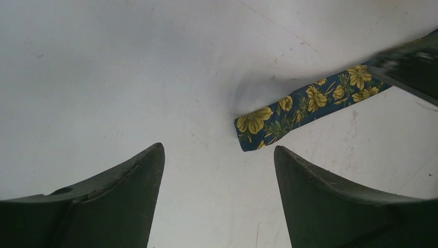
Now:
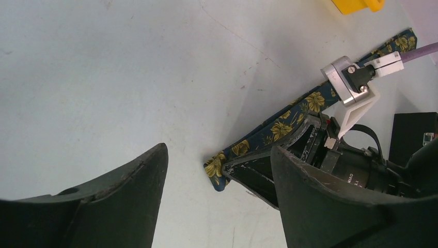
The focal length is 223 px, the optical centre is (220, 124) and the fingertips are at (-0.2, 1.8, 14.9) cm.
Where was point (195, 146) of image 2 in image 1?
[218, 142]
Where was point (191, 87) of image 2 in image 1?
[215, 79]
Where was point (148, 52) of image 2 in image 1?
[169, 46]
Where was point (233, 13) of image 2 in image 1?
out of view
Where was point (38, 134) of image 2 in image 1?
[69, 132]
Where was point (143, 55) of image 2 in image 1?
[164, 49]
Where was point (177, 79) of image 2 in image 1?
[200, 72]
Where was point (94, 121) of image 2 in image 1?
[119, 118]
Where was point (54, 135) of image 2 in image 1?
[83, 132]
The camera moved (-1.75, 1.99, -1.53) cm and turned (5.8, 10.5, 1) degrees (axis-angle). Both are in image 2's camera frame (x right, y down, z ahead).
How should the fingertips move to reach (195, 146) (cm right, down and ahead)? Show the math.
Same point in image 1: (218, 142)
Lens distortion: small
Corrected for the turn = (218, 142) rotated by (-5.8, -10.5, -1) degrees = (177, 166)
Disparity in y = 166 - 146 = 20 px
Pixels from centre = 166 - 124 = 42 px
Depth = (focal length * move down - pixels from centre * move ahead) / disparity = (223 * 1.99 - 42 * (-1.53)) / 20 = (443.77 - (-64.26)) / 20 = 508.03 / 20 = 25.4 cm
Right of the camera = (x - centre x) * depth / focal length = (195 - 220) * 25.4 / 223 = -2.8 cm
Down from the camera = (y - centre y) * depth / focal length = (146 - 124) * 25.4 / 223 = 2.5 cm
From the fingertips = (right, down, depth) - fingertips = (-2.8, 2.5, 25.4) - (-0.2, 1.8, 14.9) = (-2.6, 0.7, 10.5) cm
Between the fingers? no
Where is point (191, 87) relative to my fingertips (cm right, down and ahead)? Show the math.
Same point in image 1: (215, 79)
Lens distortion: small
Corrected for the turn = (215, 79) rotated by (-5.8, -10.5, -1) degrees = (173, 102)
Disparity in x = 173 - 191 = -18 px
Pixels from centre = 173 - 220 = -47 px
Depth = (focal length * move right - pixels from centre * move ahead) / disparity = (223 * (-1.75) - (-47) * (-1.53)) / (-18) = (-390.25 - 71.91) / (-18) = -462.16 / (-18) = 25.7 cm
Right of the camera = (x - centre x) * depth / focal length = (191 - 220) * 25.7 / 223 = -3.3 cm
Down from the camera = (y - centre y) * depth / focal length = (87 - 124) * 25.7 / 223 = -4.3 cm
From the fingertips = (right, down, depth) - fingertips = (-3.3, -4.3, 25.7) - (-0.2, 1.8, 14.9) = (-3.1, -6.1, 10.8) cm
Between the fingers? no
